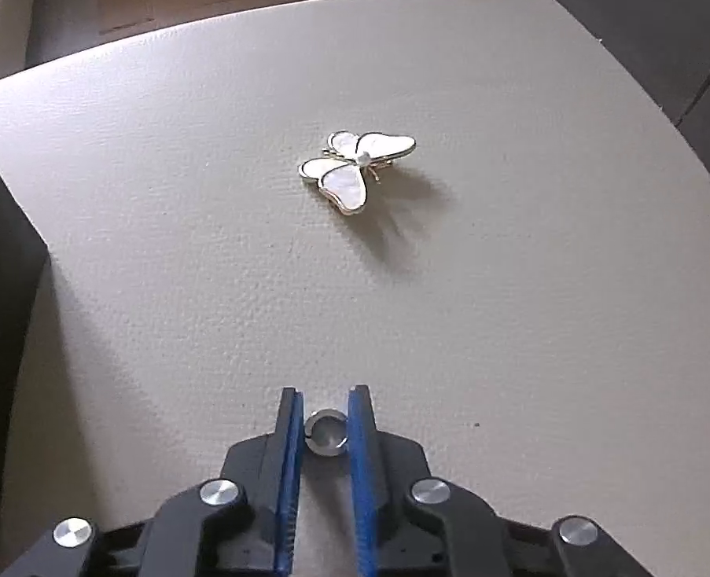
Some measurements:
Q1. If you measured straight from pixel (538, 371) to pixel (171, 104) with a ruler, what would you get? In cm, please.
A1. distance from pixel (538, 371) to pixel (171, 104) is roughly 16.6 centimetres

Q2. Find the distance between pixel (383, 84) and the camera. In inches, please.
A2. From the lens, pixel (383, 84) is about 7.5 inches away.

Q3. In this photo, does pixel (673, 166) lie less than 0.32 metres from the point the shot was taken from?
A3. yes

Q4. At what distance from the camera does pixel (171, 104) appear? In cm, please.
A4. Pixel (171, 104) is at a depth of 17.2 centimetres.

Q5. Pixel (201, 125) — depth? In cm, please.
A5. The z-distance from the camera to pixel (201, 125) is 16.9 centimetres.

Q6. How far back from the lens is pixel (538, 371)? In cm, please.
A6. From where the picture was taken, pixel (538, 371) is about 14.3 centimetres away.

